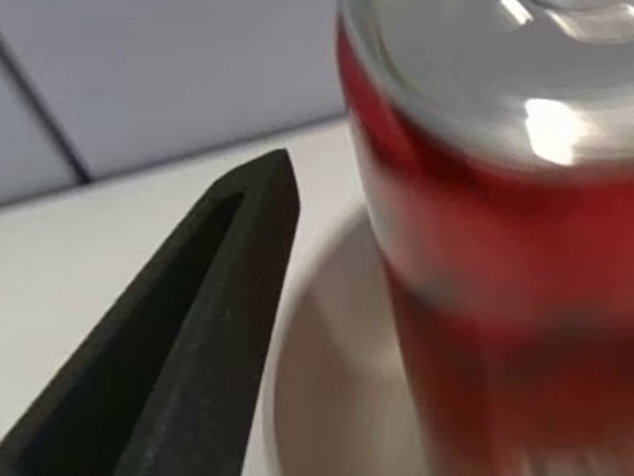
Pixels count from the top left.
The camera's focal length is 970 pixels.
Query: How far is point (113, 207) from where the picture was taken? No need to be exact. Tell me briefly.
Result: It's about 32 centimetres away.
Query: Compute the depth of point (112, 152) in camera coordinates. No need to be exact. Tell me briefly.
Result: Roughly 31 centimetres.
Query: Depth check: which is nearer the camera, point (232, 116) or point (380, 451)? Tell me briefly.
Result: Point (380, 451), by the look of it.
Query: Along the viewing direction, how far away is point (324, 62)? No need to be exact. Tell me briefly.
Result: It's roughly 29 centimetres from the lens.
Query: Depth estimate for point (175, 35), please. No need to be exact. Tell me briefly.
Result: Somewhere near 27 centimetres.
Query: distance camera point (342, 384)
No need to be exact. Tell me briefly.
Result: 27 centimetres.
